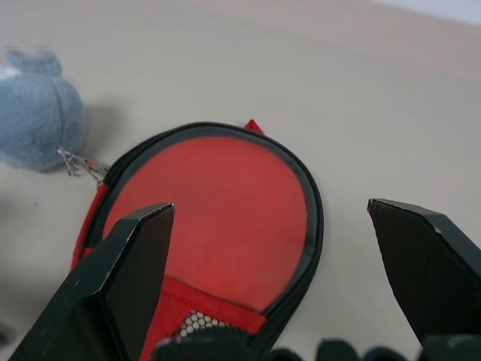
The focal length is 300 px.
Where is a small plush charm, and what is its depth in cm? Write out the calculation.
Location: (42, 112)
Edges: (42, 51), (42, 170)
Size in the image = 170 - 51 = 119 px
Real size ≈ 9.3 cm
Distance = focal length * real size / size in the image = 300 * 9.3 / 119 = 23.4 cm
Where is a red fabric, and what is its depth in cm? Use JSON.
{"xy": [181, 298], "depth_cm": 19.5}
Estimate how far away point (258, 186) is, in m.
0.248
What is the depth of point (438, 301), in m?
0.068
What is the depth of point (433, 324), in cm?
7.0
